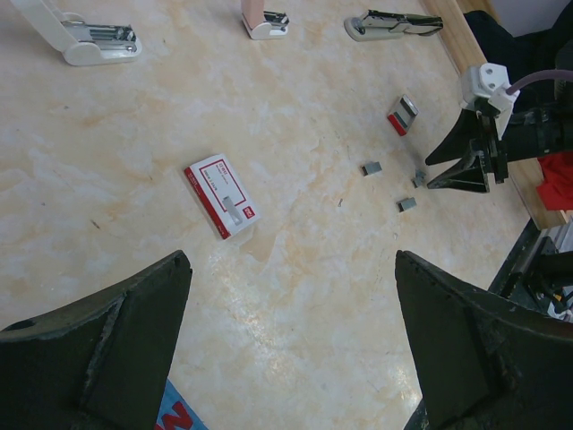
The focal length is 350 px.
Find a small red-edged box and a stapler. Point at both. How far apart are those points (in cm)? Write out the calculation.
Small red-edged box: at (405, 112), depth ≈ 54.4 cm
Stapler: at (84, 44), depth ≈ 25.8 cm
Offset in the image plane ≈ 33.4 cm
Depth offset = 54.4 - 25.8 = 28.6 cm
Straight-line distance = sqrt(offset in the image plane^2 + depth offset^2) = sqrt(33.4^2 + 28.6^2) = 44.0 cm
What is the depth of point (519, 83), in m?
0.343
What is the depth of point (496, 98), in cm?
34.9
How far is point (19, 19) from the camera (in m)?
0.257
